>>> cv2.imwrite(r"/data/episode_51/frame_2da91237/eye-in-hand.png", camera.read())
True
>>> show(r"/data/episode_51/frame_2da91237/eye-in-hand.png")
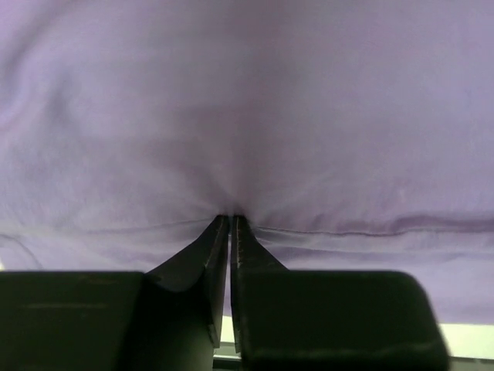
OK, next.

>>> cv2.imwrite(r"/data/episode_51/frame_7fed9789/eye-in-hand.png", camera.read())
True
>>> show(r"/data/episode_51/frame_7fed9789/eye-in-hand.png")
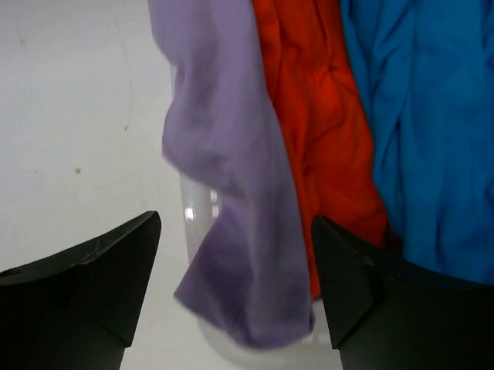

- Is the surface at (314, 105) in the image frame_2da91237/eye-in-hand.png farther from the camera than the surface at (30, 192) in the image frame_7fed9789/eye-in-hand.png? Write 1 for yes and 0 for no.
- 0
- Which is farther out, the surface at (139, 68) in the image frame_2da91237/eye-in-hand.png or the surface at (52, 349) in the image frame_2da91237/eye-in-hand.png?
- the surface at (139, 68) in the image frame_2da91237/eye-in-hand.png
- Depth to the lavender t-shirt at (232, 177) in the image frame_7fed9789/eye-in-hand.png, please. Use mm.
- 166 mm
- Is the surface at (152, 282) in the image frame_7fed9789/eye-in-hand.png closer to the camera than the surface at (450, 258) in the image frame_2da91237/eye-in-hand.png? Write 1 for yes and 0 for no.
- 0
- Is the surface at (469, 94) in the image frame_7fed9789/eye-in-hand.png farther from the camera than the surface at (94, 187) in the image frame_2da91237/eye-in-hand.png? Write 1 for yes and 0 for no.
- 1
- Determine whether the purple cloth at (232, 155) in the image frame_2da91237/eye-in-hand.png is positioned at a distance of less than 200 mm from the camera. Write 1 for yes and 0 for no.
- 1
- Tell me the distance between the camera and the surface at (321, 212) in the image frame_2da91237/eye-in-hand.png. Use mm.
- 138 mm
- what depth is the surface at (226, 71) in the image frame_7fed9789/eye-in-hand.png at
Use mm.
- 157 mm
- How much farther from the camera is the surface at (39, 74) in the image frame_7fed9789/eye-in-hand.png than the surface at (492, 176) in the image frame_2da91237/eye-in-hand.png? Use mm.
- 216 mm
